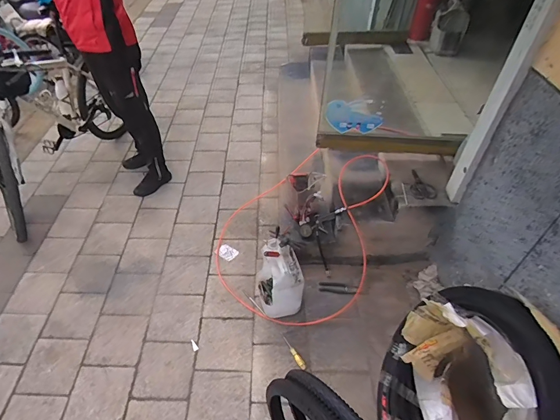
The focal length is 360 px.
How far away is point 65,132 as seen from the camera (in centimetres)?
222.1

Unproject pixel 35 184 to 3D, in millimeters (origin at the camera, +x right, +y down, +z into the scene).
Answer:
(-1660, -170, 2336)

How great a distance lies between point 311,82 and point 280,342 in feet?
6.48

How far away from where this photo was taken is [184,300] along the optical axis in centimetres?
177.2

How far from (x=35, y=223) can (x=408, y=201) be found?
6.605 ft

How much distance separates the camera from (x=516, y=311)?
1.08 m

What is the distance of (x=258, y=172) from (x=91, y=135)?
4.011 ft

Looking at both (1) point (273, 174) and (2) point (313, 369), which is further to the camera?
(1) point (273, 174)

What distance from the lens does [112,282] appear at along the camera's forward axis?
179.6 cm

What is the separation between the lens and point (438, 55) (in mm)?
2445

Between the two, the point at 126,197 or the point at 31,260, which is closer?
the point at 31,260

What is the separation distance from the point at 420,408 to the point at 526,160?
0.95 meters

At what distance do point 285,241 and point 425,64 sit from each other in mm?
1778

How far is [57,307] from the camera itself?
5.504 ft

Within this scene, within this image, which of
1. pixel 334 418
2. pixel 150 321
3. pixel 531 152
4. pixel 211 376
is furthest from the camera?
pixel 150 321

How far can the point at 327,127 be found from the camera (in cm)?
176.7

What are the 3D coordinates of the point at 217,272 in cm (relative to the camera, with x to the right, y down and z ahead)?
(-33.8, 33.4, 189.6)

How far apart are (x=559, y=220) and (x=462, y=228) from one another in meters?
0.51

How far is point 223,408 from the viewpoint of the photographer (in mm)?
1406

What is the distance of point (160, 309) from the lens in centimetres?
172.2

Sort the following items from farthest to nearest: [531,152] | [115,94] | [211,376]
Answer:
1. [115,94]
2. [211,376]
3. [531,152]

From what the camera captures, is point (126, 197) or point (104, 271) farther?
point (126, 197)

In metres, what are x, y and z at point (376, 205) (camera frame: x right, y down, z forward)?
(0.457, -0.018, 1.786)
